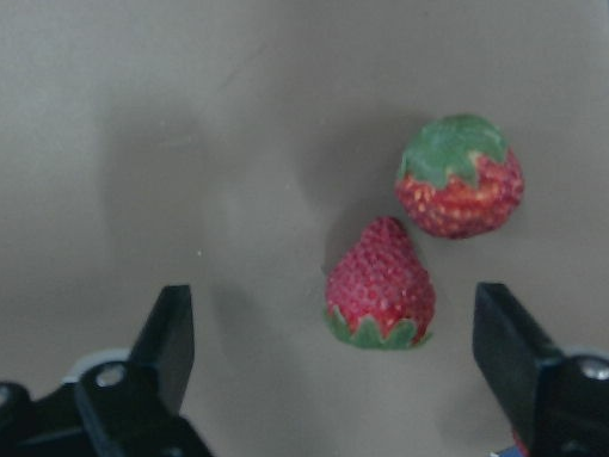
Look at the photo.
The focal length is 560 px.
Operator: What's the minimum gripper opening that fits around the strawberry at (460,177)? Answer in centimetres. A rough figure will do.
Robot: 3
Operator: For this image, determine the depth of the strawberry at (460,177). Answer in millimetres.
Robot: 135
